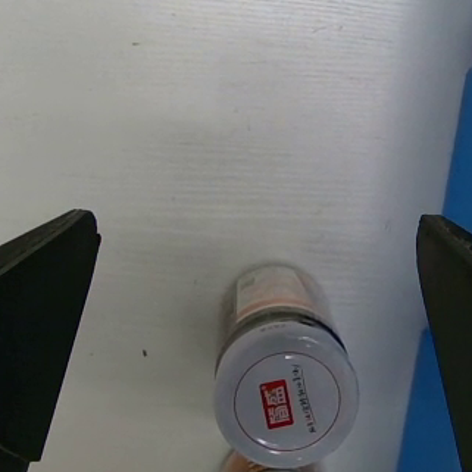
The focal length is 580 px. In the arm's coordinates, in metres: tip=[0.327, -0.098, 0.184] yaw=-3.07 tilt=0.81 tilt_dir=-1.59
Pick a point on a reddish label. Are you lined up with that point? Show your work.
Reddish label: pixel (277, 405)
Spot straight below the gripper: (236, 167)
Error right in the picture ≈ 0.015 m
Error up in the picture ≈ -0.090 m
Picture right, in the arm's axes = (cos(yaw), sin(yaw)) = (cos(-3.07), sin(-3.07)) = (-0.997, -0.072)
Picture up, in the arm's axes = (-sin(yaw), cos(yaw)) = (0.072, -0.997)
Move = error right × picture right + error up × picture up = 0.015 × (-0.997, -0.072) + (-0.090) × (0.072, -0.997) = (-0.021, 0.089) m
Target = tip + move = (0.327, -0.098) + (-0.021, 0.089) = (0.306, -0.009) m
Distance to move = √((-0.021)² + 0.089²) = 0.091 m
Lined up (within 0.02 m)? 0.091 ≥ 0.02, so no
